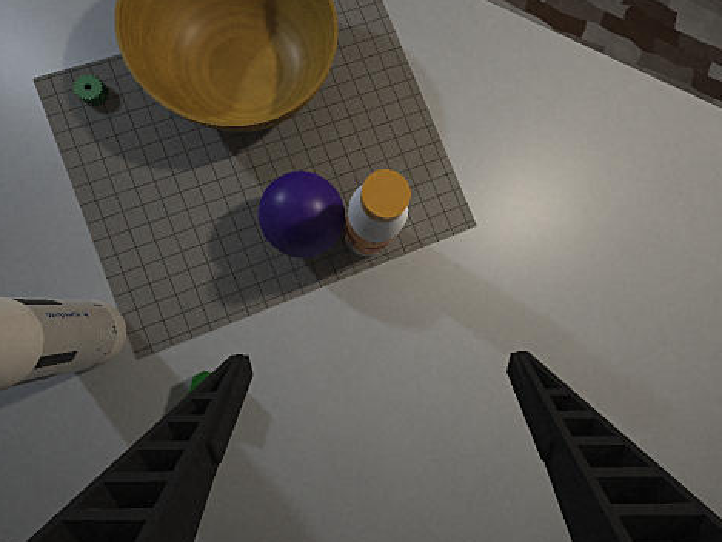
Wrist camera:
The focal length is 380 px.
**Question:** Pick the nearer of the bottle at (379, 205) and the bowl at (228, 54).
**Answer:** bottle

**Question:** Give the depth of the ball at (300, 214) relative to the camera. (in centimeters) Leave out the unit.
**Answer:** 28.4

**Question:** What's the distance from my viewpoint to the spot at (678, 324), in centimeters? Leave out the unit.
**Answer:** 37.0

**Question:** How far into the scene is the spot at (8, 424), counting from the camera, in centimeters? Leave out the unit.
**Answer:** 32.2

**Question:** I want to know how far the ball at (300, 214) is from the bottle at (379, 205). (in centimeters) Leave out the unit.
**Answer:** 7.6

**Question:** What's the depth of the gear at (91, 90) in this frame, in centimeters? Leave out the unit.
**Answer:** 34.2

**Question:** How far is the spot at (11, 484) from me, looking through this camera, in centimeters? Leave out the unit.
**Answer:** 31.8

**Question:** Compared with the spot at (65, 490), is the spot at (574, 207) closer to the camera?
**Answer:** No.

